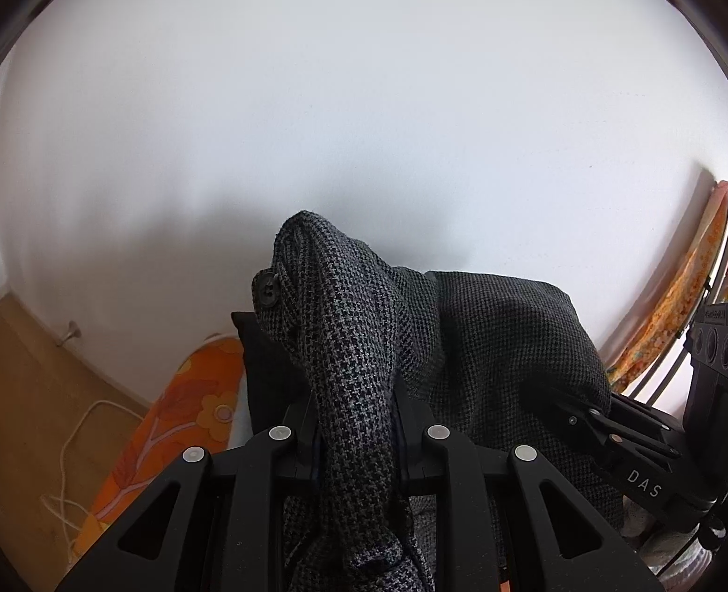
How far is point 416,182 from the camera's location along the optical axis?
262 mm

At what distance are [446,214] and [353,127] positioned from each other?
0.126 metres

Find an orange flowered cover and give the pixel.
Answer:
(178,414)

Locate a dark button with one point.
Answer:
(268, 292)

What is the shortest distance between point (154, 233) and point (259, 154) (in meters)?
0.195

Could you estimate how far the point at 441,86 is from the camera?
212 millimetres

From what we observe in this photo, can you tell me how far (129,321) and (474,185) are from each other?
1.898 ft

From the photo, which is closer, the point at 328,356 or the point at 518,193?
the point at 328,356

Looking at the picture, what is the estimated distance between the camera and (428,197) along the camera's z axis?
0.268m

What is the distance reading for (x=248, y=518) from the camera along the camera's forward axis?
45 millimetres

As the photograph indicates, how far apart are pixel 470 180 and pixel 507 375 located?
0.195 m

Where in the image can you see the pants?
(496, 348)

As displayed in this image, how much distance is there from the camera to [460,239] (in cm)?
28.5

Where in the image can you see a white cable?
[63, 466]

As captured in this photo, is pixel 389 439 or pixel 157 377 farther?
pixel 157 377

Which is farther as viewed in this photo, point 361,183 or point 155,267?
point 155,267

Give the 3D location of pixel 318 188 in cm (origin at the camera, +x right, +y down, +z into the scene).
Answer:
(-4.6, -10.8, 27.3)

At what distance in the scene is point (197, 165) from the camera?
26.4 cm

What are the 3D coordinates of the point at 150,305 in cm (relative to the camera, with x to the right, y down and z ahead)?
(-34.5, 1.4, 37.2)

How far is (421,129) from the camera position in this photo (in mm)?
236

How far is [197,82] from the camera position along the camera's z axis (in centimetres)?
21.5
